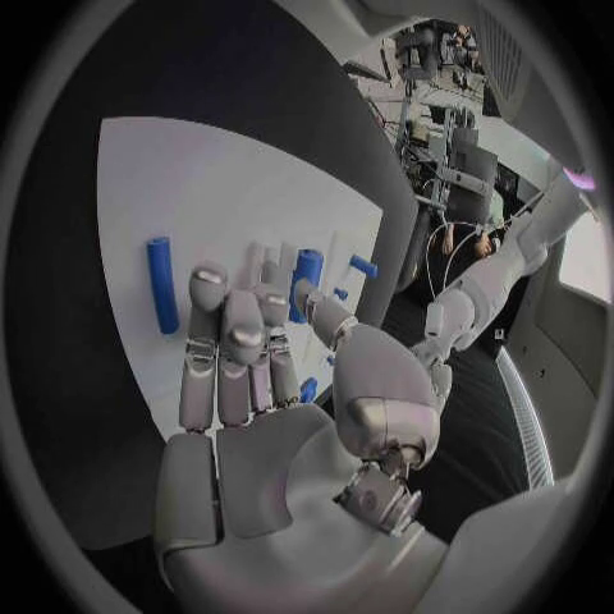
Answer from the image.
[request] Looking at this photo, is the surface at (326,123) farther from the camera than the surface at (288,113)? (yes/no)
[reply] yes
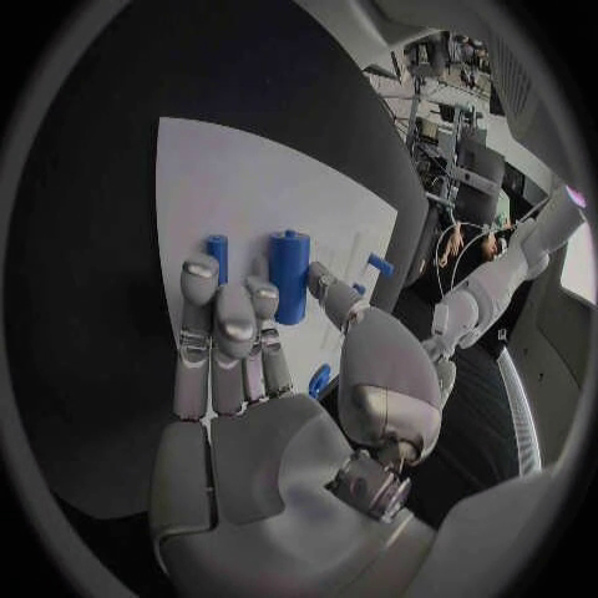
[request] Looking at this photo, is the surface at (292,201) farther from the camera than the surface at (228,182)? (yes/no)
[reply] yes
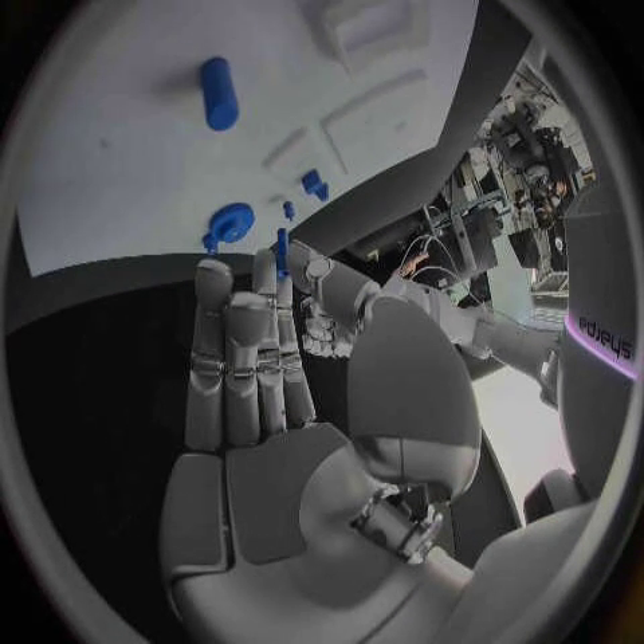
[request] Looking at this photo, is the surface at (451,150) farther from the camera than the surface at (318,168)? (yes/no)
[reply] yes
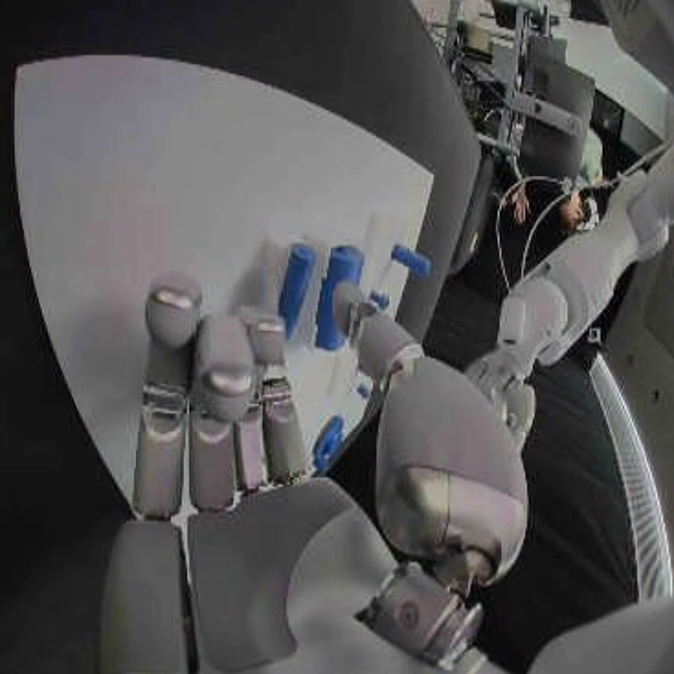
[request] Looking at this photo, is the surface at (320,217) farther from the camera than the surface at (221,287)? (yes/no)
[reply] yes
